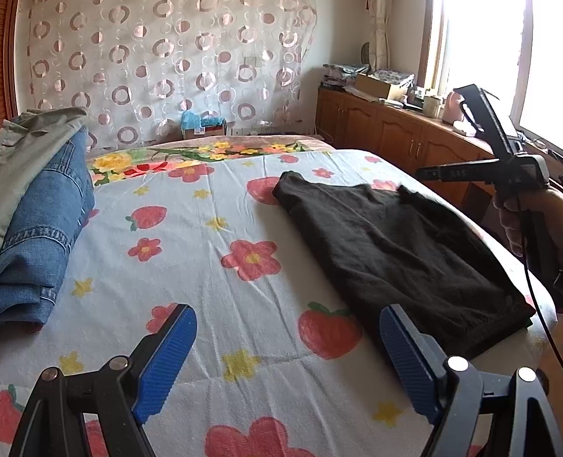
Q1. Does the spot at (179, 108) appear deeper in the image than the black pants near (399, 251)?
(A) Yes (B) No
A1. (A)

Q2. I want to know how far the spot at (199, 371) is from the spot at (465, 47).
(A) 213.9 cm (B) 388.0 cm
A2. (A)

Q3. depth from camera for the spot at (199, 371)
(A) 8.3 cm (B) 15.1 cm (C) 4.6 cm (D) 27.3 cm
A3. (B)

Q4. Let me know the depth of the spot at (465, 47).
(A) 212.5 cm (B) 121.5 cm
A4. (B)

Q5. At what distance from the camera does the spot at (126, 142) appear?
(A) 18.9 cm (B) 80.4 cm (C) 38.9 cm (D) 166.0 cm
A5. (D)

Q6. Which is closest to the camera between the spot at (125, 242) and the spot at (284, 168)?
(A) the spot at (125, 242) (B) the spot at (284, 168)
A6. (A)

